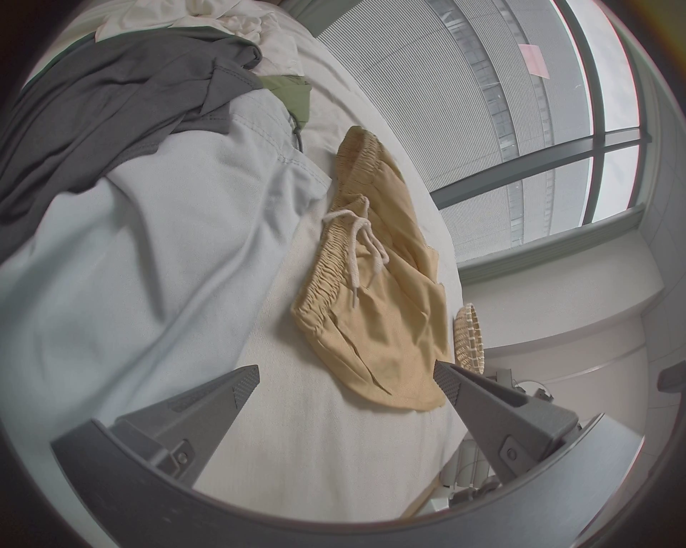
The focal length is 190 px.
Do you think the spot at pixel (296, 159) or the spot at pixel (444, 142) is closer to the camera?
the spot at pixel (296, 159)
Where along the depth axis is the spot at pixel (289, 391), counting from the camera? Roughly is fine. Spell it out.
twelve centimetres
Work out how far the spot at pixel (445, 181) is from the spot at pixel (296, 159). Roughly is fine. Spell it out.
one hundred forty-six centimetres
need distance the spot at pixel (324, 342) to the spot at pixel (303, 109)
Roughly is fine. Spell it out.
twenty-nine centimetres
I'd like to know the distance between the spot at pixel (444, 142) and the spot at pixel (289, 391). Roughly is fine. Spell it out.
one hundred forty-seven centimetres
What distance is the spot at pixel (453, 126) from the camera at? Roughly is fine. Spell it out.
eighty-six centimetres
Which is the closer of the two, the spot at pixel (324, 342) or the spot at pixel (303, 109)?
the spot at pixel (324, 342)
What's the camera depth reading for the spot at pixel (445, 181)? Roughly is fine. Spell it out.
one hundred twenty centimetres
